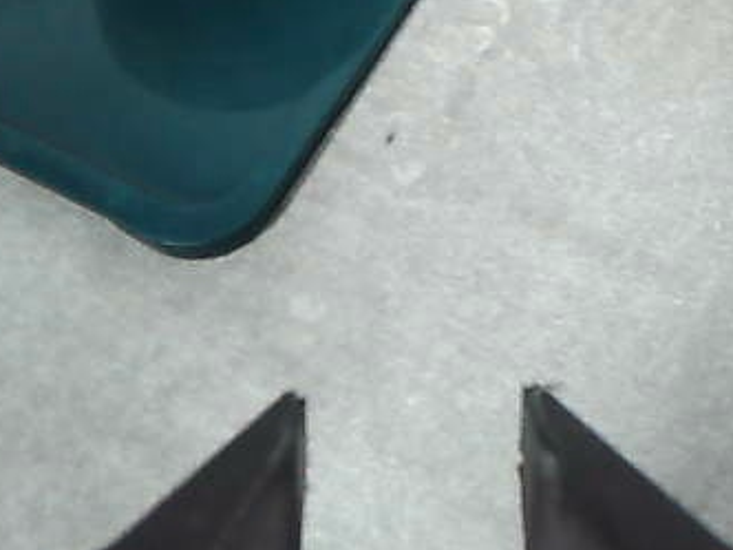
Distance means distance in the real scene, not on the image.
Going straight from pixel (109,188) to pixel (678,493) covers 179 mm.
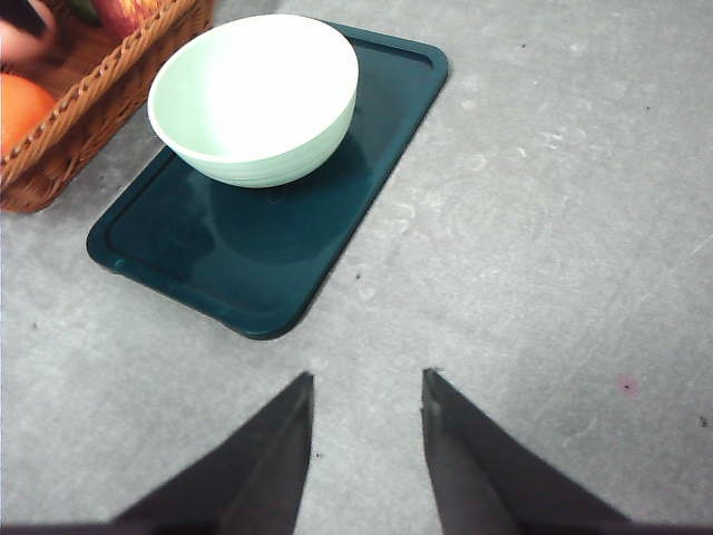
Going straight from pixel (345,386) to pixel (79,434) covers 148 mm.
